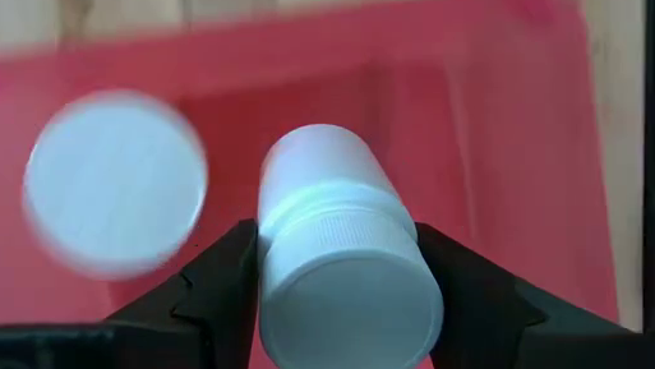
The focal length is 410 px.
Does pixel [485, 321] sit beyond the 10 cm mark from the camera? True or false?
=> False.
For this image, determine the depth of pixel [225, 303]. Give it in cm. A rough figure will do.
=> ~7 cm.
Depth difference? pixel [582, 63] vs. pixel [8, 258]. Give it in cm. A rough figure will do.
=> ~5 cm.
How far into the scene is pixel [480, 161], counting from the camera? Give it in cm. A rough figure will do.
=> ~20 cm.
Where along the depth axis is pixel [262, 31], counting from the camera? Give it in cm. A rough figure will do.
=> ~17 cm.
Distance of pixel [15, 147] from the lens? Give it in cm. A rough figure will do.
=> ~16 cm.
